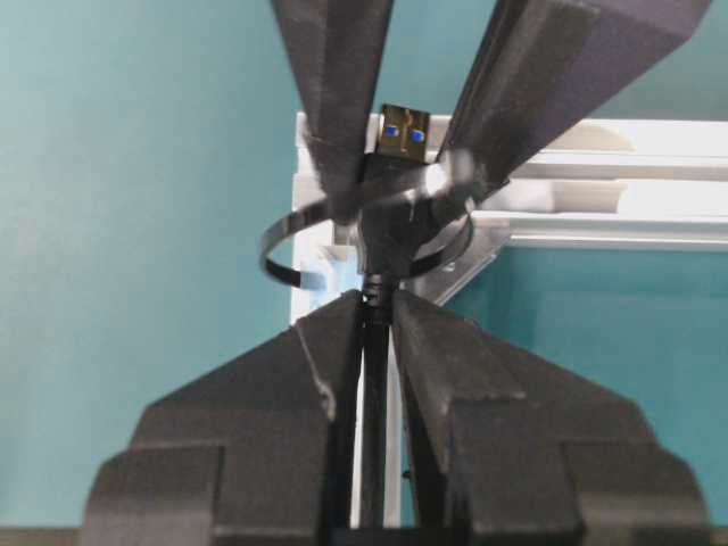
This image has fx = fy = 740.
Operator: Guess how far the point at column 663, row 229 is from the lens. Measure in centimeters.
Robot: approx. 20.2 centimeters
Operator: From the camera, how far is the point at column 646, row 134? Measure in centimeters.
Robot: approx. 19.6 centimeters
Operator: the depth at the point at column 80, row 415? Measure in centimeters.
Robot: approx. 21.2 centimeters
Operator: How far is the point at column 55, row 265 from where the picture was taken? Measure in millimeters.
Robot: approx. 223 millimeters
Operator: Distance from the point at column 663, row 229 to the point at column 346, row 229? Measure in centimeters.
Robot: approx. 8.7 centimeters
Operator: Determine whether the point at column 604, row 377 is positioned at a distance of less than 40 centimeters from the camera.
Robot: yep
